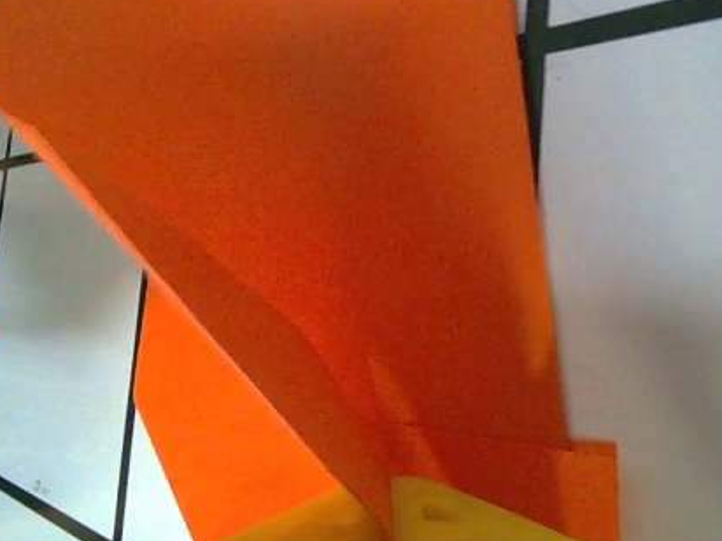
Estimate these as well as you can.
Q: Which lies at a shorter distance from the camera: pixel [316, 21] or pixel [500, 484]?
A: pixel [500, 484]
B: pixel [316, 21]
A: A
Q: Guess how far pixel [174, 515] is from the lens.
A: 14.6 cm
B: 7.2 cm
A: A
Q: Checking: how far is pixel [228, 70] from my camera right now?
A: 12.1 cm
B: 5.5 cm
A: A
Q: In this picture, how far from the camera is pixel [679, 9]?
A: 13.8 cm
B: 5.2 cm
C: 8.5 cm
D: 22.5 cm
A: C
